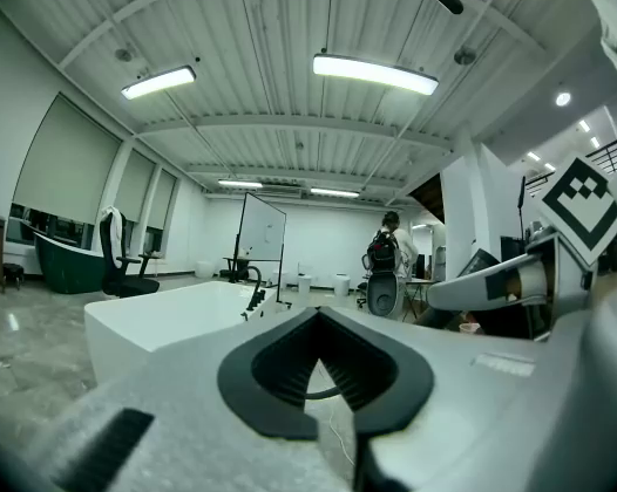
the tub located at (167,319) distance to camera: 113.4cm.
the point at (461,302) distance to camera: 11.7cm.
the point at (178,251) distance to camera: 434.9cm.
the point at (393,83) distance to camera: 114.5cm.
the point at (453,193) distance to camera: 249.4cm.
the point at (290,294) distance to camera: 432.1cm.
